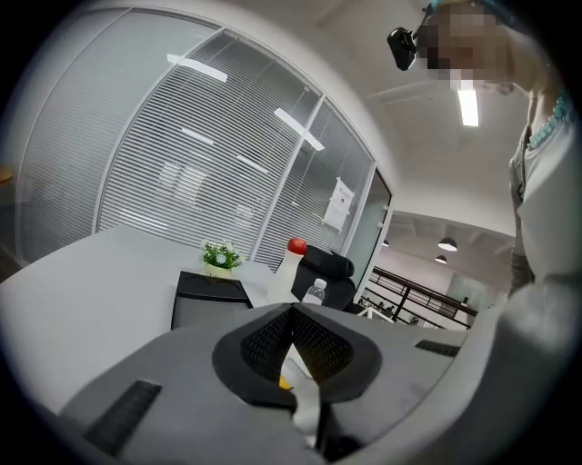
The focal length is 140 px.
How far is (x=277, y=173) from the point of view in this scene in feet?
3.167

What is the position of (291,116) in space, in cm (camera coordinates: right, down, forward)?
(-0.9, -92.8, 89.8)

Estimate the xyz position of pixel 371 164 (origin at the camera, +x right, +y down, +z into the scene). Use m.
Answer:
(1.061, -0.921, 1.588)

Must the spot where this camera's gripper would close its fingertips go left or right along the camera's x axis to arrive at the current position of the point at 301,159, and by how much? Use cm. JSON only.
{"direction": "right", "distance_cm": 6.4}

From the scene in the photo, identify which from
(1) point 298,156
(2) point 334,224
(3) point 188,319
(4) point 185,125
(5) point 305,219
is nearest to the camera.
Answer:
(3) point 188,319

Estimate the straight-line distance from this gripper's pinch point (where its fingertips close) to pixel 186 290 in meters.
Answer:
0.344

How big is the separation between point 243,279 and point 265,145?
0.880 m

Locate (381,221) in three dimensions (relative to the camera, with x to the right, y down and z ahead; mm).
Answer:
(1564, -210, 2167)

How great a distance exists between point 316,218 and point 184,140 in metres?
1.172

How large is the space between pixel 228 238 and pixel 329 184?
100.9cm

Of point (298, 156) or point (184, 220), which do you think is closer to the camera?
point (184, 220)

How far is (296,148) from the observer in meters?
0.973

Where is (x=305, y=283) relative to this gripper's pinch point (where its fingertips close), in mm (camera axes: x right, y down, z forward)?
(71, 270, 727)

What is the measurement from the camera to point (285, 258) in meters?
0.556

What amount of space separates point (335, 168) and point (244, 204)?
944mm

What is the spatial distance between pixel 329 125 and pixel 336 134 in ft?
0.372

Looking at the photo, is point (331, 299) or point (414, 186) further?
point (414, 186)

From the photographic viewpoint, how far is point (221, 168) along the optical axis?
0.760m

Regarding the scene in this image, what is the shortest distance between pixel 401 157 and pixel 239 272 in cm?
325.6

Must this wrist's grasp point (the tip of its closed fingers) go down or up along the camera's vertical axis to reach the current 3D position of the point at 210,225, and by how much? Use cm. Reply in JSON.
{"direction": "up", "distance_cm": 10.1}

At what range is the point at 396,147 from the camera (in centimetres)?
187.9

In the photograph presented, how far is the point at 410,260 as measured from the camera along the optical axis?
3.767 metres

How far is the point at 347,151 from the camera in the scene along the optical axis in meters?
1.305

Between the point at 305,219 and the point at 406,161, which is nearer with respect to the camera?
the point at 305,219

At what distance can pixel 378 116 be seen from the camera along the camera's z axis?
4.797 feet

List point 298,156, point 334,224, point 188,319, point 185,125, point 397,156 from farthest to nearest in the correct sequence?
point 397,156
point 334,224
point 298,156
point 185,125
point 188,319

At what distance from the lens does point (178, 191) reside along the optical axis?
2.160 ft
